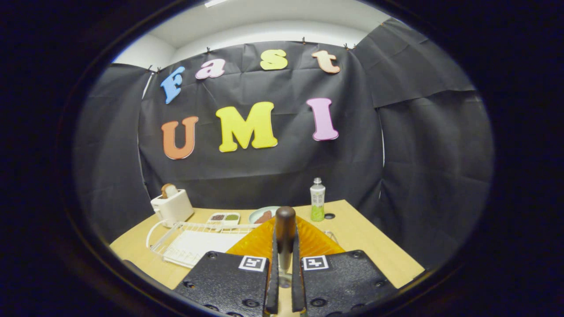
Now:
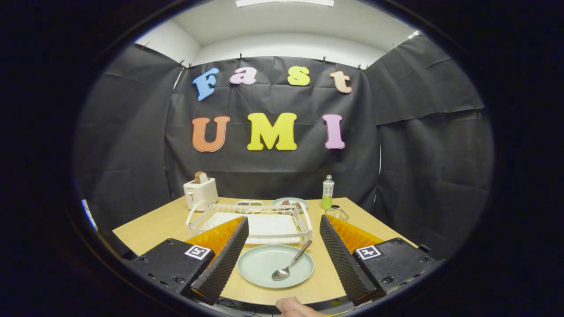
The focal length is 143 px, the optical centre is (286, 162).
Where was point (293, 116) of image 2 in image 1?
[270, 105]
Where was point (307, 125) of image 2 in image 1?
[288, 114]
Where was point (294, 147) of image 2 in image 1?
[274, 142]
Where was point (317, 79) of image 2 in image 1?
[296, 61]
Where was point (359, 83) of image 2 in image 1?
[348, 62]
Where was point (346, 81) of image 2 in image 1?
[332, 60]
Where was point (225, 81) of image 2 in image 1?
[191, 78]
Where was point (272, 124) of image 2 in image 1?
[245, 118]
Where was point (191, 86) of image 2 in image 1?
[159, 90]
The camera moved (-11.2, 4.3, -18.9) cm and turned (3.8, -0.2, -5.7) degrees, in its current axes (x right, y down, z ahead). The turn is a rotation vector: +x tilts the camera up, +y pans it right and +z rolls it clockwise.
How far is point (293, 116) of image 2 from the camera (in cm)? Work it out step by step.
Same point in image 1: (270, 105)
Lens distortion: too large to triangulate
Depth by eye ~ 99.5 cm
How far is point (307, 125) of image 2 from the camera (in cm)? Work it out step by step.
Same point in image 1: (288, 114)
Lens distortion: too large to triangulate
Depth by eye ~ 100.5 cm
